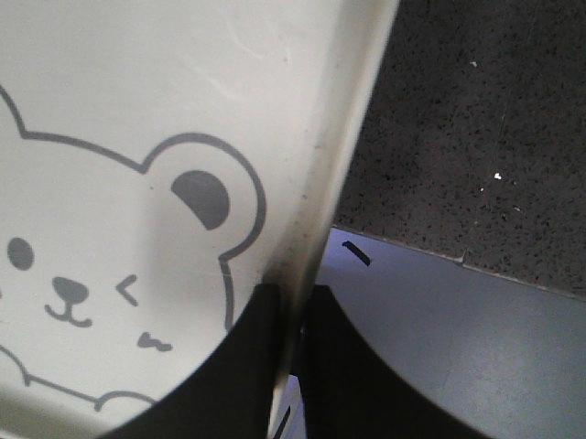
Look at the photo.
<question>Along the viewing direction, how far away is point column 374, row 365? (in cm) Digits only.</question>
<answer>7.8</answer>
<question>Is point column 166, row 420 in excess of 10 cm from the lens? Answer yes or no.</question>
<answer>no</answer>
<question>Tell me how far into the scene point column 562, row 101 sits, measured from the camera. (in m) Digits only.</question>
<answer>0.234</answer>
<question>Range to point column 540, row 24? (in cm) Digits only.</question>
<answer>23.5</answer>
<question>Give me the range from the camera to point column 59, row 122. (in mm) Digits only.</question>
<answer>113</answer>
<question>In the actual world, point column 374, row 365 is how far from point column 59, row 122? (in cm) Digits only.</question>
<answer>9.3</answer>
